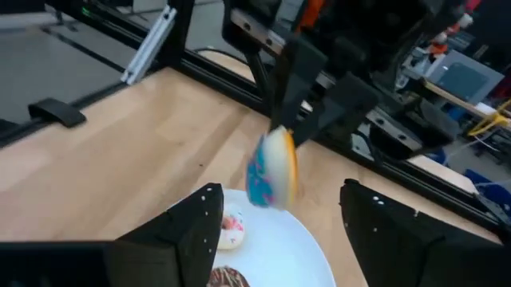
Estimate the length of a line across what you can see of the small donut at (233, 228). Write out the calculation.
True span ≈ 4.8 cm
Opposite edges: (229, 249), (236, 206)
Span in the image = √((236 − 229)² + (249 − 206)²) = 44 px
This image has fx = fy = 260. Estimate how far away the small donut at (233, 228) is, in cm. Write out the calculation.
Distance from the camera = focal length × true span ÷ span in the image = 260 × 4.8 ÷ 44 = 28.4 cm
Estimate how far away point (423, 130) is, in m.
0.185
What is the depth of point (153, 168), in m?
0.312
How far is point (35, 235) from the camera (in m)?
0.216
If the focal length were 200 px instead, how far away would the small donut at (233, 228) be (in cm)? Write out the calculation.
Distance from the camera = focal length × true span ÷ span in the image = 200 × 4.8 ÷ 44 = 21.8 cm
